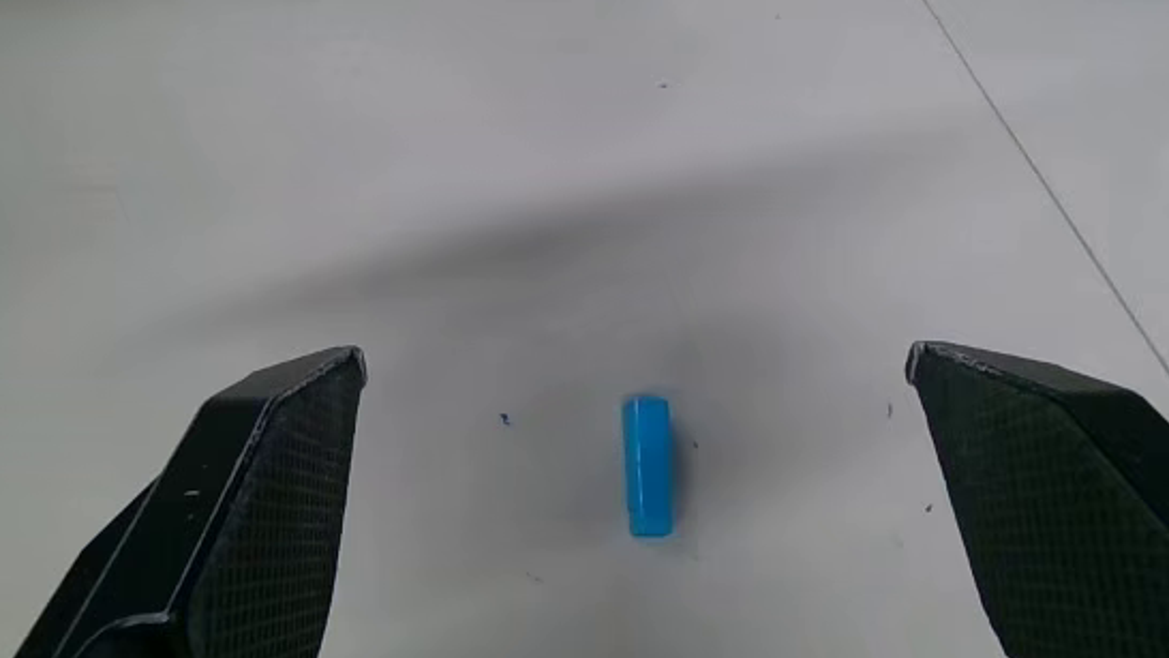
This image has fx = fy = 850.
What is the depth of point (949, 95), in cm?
30.8
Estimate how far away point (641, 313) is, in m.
0.230
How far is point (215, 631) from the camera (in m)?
0.061
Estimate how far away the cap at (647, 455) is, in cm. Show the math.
Real size ≈ 3.6 cm
Edge pixels: (647, 397), (647, 539)
Size in the image = 539 - 397 = 142 px
Distance from the camera = focal length · real size / size in the image = 850 · 3.6 / 142 = 21.5 cm
